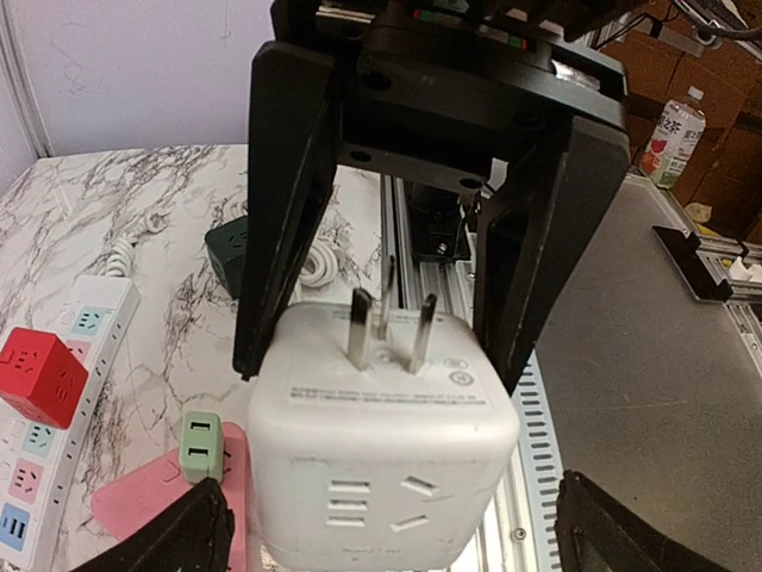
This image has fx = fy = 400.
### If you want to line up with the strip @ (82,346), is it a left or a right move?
Left

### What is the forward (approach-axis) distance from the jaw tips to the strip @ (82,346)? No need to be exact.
191mm

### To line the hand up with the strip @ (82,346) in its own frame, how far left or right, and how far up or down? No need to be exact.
290mm left / 83mm down

